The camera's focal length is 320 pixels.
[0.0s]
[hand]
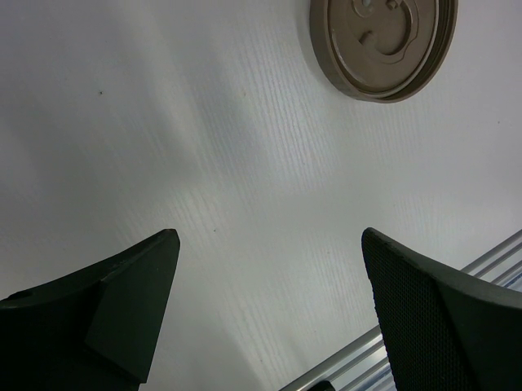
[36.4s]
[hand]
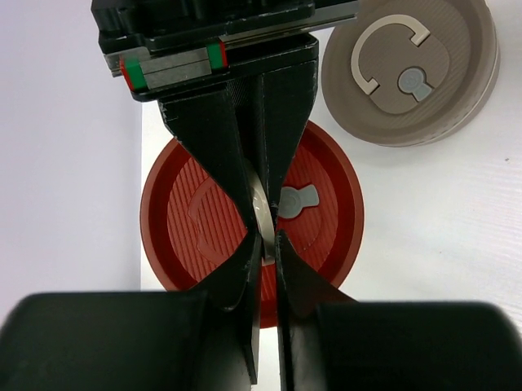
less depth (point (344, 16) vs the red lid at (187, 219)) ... point (344, 16)
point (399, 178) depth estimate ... 29 centimetres
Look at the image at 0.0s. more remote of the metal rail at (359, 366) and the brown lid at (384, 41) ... the metal rail
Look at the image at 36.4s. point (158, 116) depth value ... 54 centimetres
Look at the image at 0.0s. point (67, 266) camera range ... 20 centimetres
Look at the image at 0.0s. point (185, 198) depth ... 21 centimetres
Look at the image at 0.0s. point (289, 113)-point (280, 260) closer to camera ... point (289, 113)
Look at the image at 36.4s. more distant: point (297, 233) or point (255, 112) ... point (297, 233)
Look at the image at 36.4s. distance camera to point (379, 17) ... 22 centimetres
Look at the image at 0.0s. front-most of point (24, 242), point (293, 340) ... point (24, 242)
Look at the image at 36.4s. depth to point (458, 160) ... 25 centimetres
